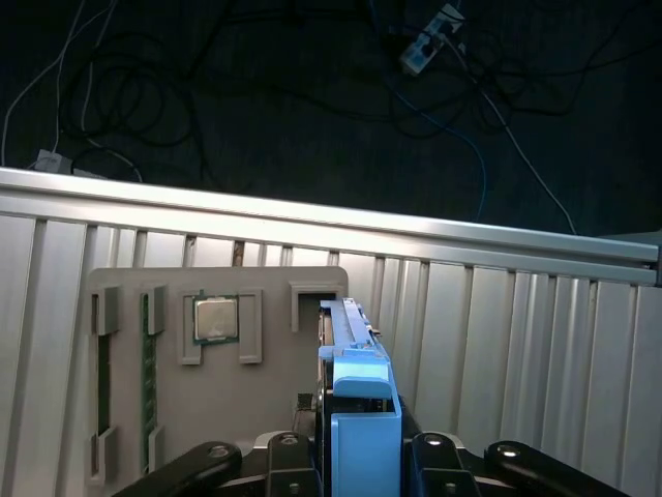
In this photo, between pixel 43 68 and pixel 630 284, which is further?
pixel 43 68

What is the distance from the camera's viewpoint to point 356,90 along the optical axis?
1198 mm

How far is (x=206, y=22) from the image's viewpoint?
116.1cm

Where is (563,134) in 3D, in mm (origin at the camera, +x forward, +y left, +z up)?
(1256, -719, 371)

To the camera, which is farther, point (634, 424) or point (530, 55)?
point (530, 55)

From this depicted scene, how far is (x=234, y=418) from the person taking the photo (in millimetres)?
328

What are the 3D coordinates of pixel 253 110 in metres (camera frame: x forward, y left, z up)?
(1.172, 0.222, 0.412)

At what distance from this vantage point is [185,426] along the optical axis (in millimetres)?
324

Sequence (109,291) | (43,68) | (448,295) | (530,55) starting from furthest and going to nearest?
(530,55)
(43,68)
(448,295)
(109,291)

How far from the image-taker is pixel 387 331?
1.156 ft

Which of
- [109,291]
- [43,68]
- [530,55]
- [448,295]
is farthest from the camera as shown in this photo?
[530,55]

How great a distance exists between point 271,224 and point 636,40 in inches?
59.81

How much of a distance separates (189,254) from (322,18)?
1.093m

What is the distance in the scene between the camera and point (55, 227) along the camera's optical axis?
328 mm

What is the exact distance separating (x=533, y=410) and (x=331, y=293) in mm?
215

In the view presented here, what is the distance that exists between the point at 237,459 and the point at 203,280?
9.42 inches

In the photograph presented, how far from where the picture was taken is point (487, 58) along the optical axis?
4.048ft

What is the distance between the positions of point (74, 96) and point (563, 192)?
1466 millimetres

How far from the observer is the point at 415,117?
3.989 ft

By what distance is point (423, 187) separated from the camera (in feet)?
3.991

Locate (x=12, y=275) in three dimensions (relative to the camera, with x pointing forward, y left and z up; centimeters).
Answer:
(32.4, 25.5, -1.8)

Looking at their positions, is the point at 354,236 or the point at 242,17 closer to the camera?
the point at 354,236

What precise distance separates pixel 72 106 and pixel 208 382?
1.151 meters
